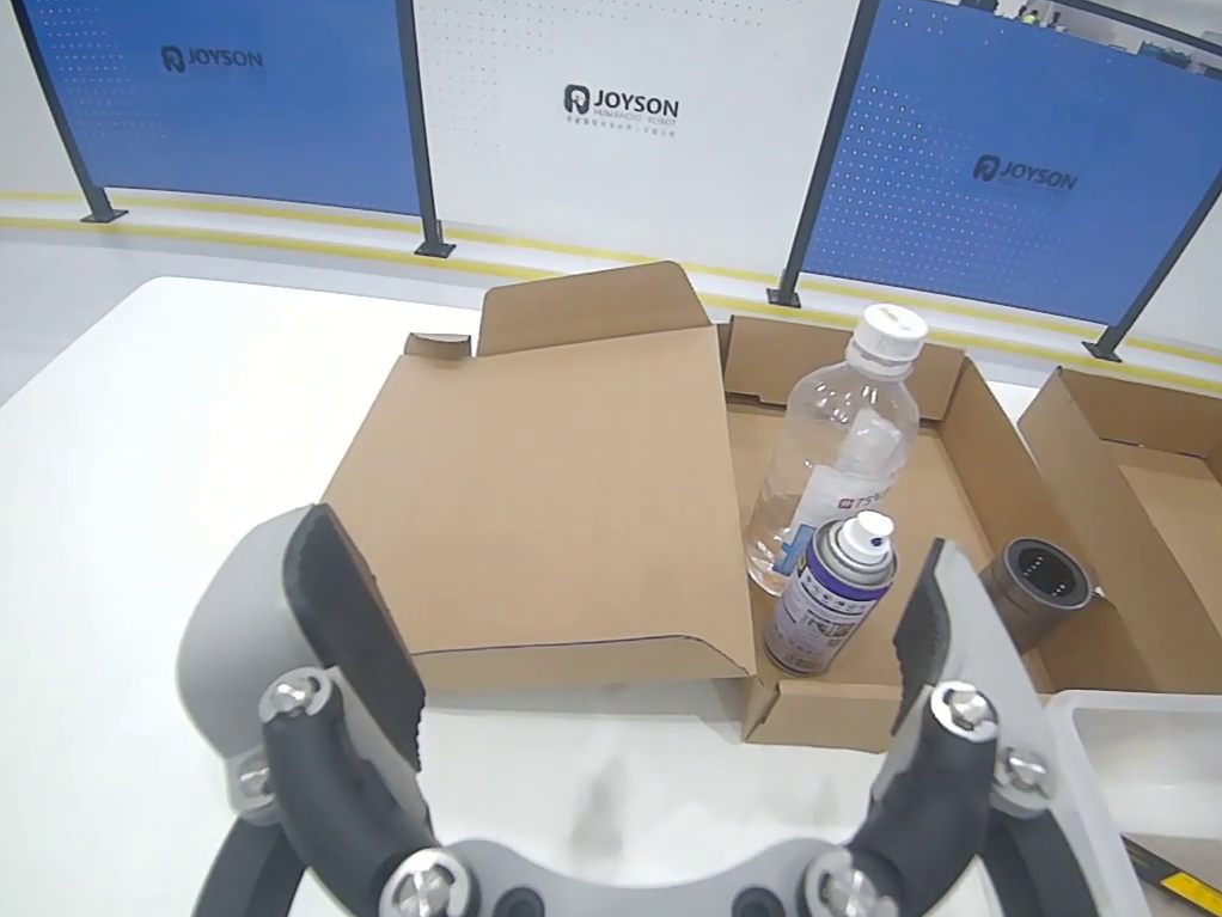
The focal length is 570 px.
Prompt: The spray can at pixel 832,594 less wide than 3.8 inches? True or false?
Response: true

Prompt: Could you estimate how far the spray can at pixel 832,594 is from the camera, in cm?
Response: approx. 27.4 centimeters

